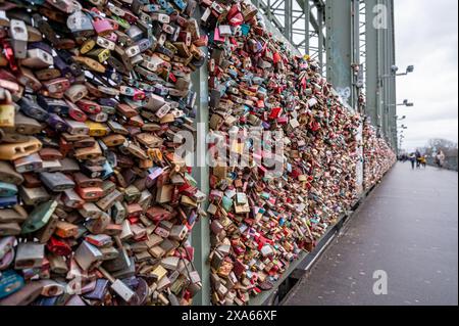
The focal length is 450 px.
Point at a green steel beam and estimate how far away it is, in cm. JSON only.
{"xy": [202, 180], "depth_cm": 195.8}
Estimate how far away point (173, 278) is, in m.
1.746
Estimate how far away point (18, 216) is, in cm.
126.9
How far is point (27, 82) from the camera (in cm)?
127.8
